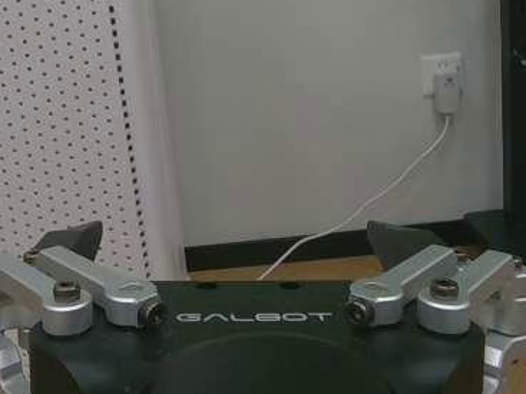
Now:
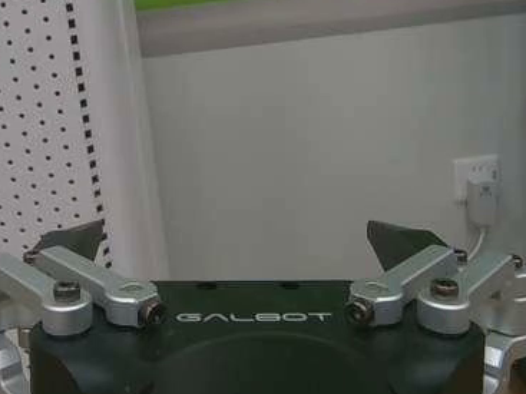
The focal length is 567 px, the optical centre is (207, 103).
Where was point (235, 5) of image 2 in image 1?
out of view
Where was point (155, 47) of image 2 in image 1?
out of view
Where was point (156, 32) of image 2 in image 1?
out of view
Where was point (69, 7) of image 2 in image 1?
out of view
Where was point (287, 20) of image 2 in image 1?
out of view
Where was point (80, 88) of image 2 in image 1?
out of view
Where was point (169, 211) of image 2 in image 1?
[171, 102]
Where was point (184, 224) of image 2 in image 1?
[183, 114]
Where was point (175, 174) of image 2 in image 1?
[176, 68]
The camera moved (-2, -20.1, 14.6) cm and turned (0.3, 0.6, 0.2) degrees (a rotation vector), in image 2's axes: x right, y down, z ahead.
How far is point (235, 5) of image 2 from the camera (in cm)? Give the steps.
Match in image 1: out of view, so can't triangulate
Depth ≈ 100.8 cm
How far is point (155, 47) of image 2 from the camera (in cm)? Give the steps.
Match in image 1: out of view, so can't triangulate
Depth ≈ 102.2 cm
